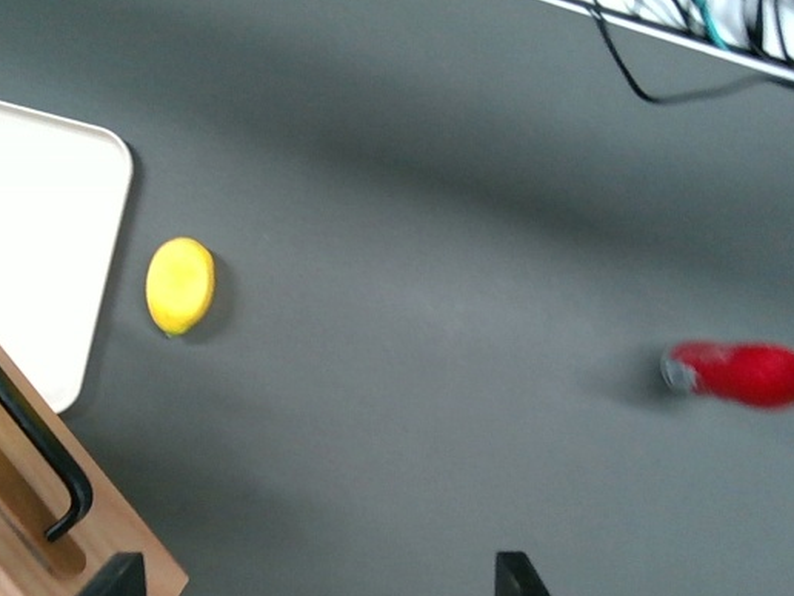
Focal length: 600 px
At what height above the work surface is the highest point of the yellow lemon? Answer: 4.0 cm
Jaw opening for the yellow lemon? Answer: 5.7 cm
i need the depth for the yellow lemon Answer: 51.7 cm
